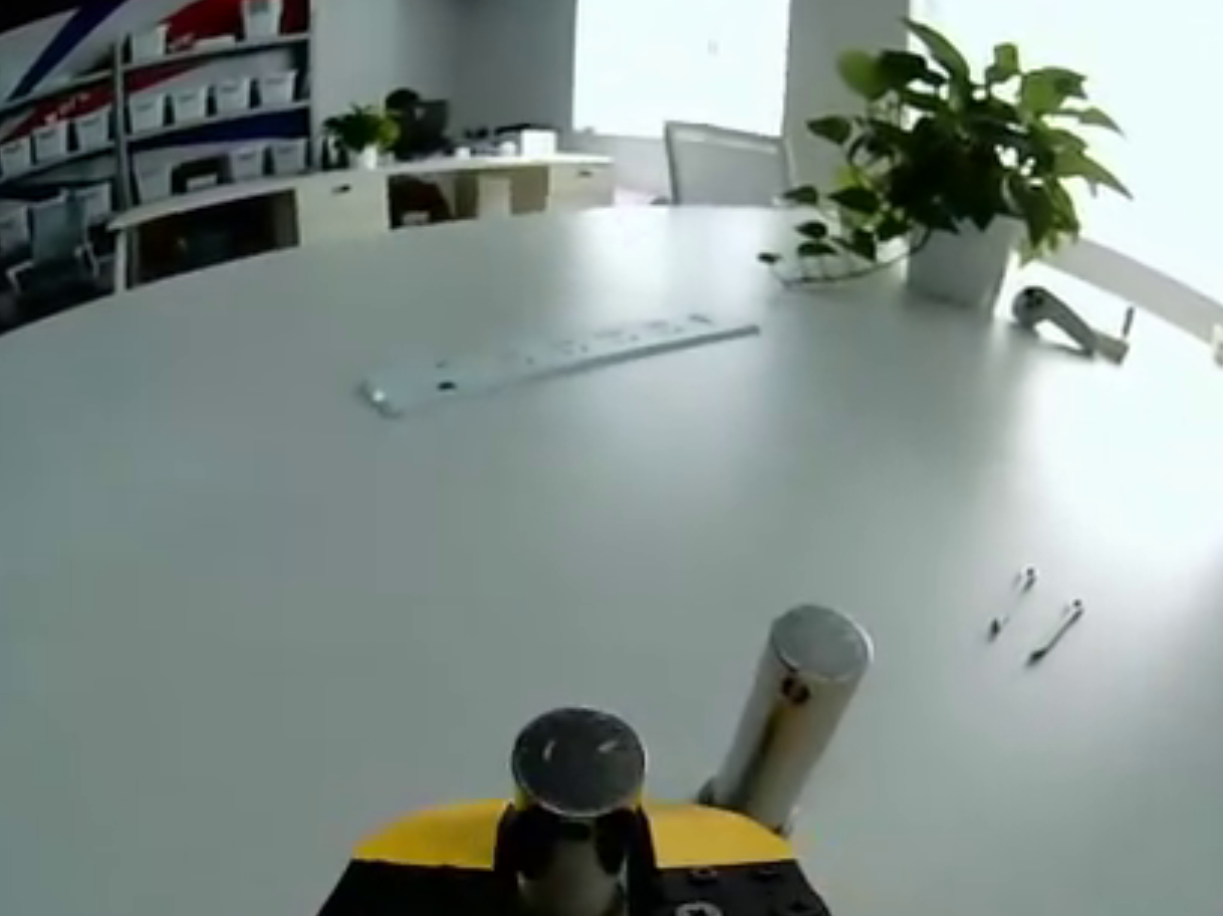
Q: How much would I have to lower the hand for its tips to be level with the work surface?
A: 0.028 metres.
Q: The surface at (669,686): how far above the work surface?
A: 0.000 metres.
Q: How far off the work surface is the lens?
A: 0.142 metres.
